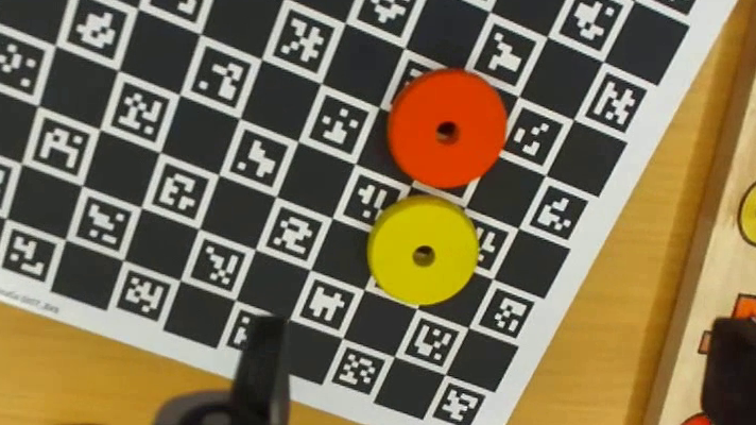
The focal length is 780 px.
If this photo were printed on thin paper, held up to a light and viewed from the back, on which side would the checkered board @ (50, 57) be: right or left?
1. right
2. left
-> 1
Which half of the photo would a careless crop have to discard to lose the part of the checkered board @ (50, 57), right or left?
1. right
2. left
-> 2
